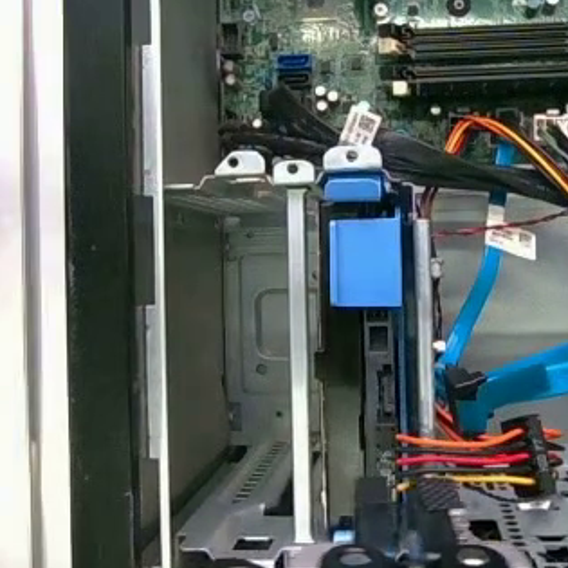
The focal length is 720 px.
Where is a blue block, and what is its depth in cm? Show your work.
Position in the image: (365, 249)
Edges: (364, 219), (366, 308)
Size in pixels = √((366 − 364)² + (308 − 219)²) = 89 px
True size ≈ 2.6 cm
Depth = focal length × true size / size in pixels = 720 × 2.6 / 89 = 21.0 cm
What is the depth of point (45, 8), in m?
0.391
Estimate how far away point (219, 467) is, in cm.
33.8
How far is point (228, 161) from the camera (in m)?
0.216
